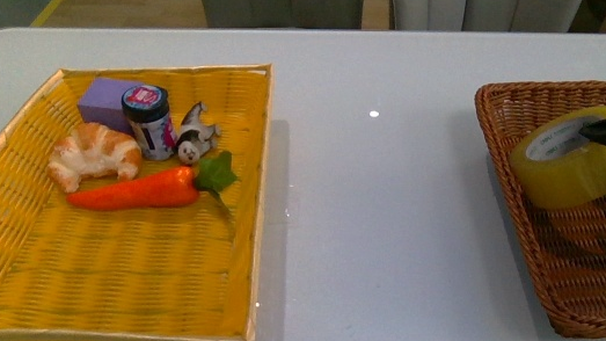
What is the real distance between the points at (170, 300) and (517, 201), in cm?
36.2
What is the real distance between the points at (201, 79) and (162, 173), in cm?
17.2
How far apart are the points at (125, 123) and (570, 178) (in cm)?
50.0
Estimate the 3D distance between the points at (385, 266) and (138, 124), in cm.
33.2
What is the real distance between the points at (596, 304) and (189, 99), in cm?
55.0
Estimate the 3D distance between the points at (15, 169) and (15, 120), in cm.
6.7
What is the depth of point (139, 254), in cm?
50.6
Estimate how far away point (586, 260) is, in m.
0.472
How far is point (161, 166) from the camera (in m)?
0.529
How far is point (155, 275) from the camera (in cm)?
47.5
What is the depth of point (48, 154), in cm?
52.8
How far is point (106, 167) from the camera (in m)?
0.541
